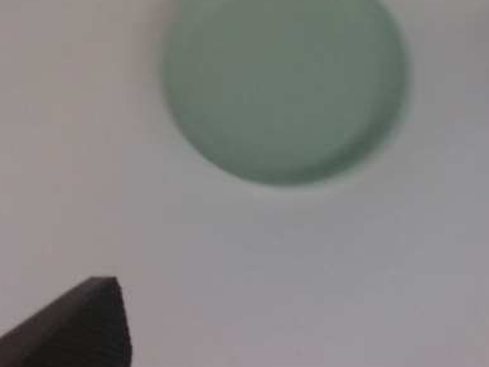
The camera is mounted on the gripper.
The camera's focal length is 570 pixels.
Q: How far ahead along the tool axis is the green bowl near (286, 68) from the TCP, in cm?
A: About 34.6 cm along the axis.
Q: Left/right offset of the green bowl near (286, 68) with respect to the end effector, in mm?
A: 32 mm left to line up with the green bowl near (286, 68).
